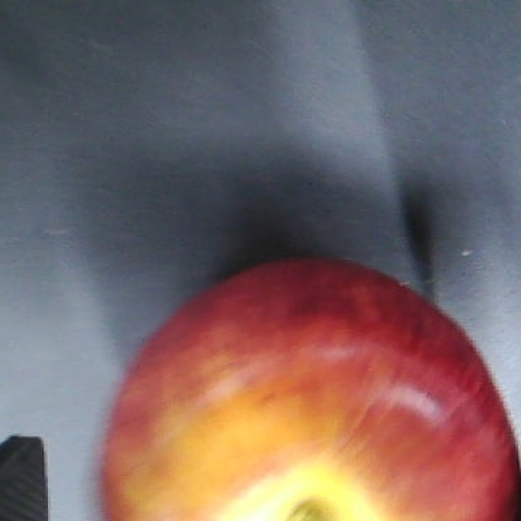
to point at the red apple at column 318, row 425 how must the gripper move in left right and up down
Right by 0.3 centimeters and up by 1.7 centimeters
